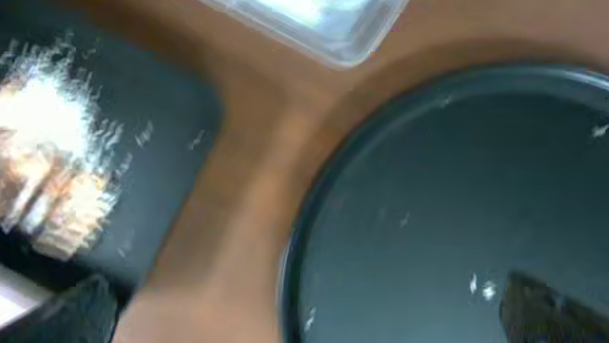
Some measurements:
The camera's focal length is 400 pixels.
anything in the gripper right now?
Nothing that I can see.

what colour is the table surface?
It's brown.

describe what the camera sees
A blurry close-up of a tabletop with a large round-cornered dark item on the right, a shiny dark item reflecting light on the left, and part of a clear plastic item at the top.

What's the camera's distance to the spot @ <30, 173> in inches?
11.9 inches or so.

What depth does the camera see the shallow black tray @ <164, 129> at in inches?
About 12.4 inches from the camera.

